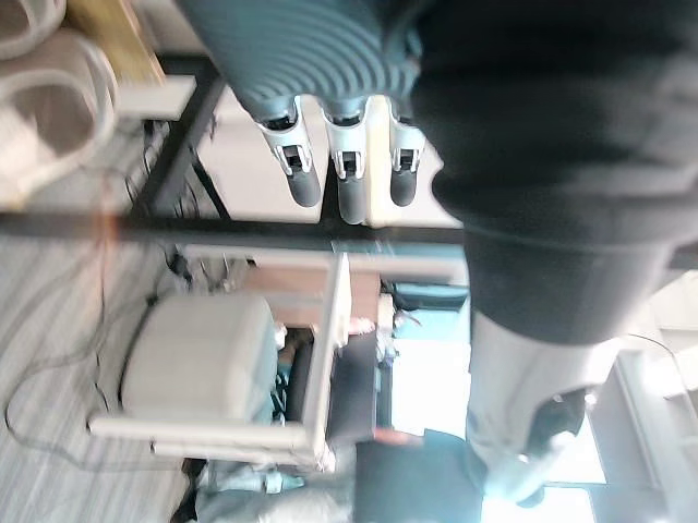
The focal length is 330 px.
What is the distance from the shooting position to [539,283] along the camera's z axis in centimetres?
6.1

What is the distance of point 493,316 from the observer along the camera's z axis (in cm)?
7.1

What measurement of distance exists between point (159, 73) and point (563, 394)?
0.488m

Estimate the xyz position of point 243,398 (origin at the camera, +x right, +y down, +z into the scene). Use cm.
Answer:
(-34.6, 38.4, 98.8)

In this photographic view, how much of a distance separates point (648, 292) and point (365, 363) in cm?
101.7

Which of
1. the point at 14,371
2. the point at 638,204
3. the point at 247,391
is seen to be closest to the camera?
the point at 638,204

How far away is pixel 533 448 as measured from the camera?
8.4 centimetres

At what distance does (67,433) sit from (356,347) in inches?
32.92

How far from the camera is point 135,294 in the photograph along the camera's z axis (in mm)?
1151

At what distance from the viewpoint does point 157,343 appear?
102.3 centimetres

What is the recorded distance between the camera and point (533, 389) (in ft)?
0.244

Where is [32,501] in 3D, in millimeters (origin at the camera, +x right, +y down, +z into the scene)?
(-810, 574, 791)

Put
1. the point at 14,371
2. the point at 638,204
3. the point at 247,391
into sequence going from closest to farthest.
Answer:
the point at 638,204 < the point at 14,371 < the point at 247,391

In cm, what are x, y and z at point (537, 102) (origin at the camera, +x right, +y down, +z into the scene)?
(2.5, -2.4, 4.7)

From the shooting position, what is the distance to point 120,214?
268 millimetres

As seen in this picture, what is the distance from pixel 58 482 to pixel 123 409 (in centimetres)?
24.5

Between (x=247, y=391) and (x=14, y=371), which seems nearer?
(x=14, y=371)

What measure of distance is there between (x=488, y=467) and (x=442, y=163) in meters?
0.090

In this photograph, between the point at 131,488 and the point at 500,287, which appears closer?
the point at 500,287

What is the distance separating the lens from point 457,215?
0.211 feet

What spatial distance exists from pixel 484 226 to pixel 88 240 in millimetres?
308

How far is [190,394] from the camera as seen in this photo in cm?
94.0

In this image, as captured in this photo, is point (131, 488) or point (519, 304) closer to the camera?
point (519, 304)
